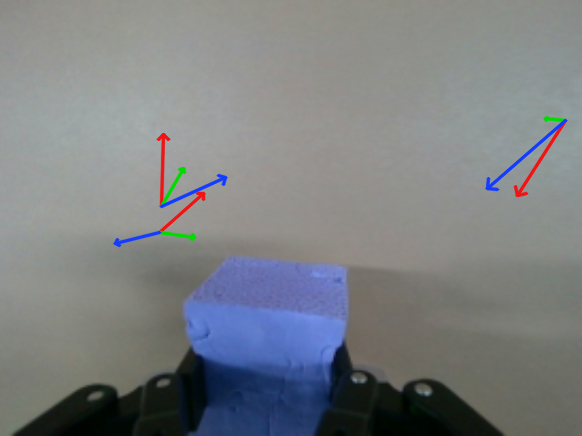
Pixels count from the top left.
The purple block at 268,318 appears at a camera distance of 124 mm.
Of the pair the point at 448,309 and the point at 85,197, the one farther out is the point at 85,197.
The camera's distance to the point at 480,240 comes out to 233 mm.
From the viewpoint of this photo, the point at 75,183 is 282 mm away.
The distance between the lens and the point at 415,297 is 243 mm.
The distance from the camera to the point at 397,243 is 242 mm.
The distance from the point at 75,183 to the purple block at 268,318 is 239 mm.
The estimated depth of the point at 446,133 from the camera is 231 mm.
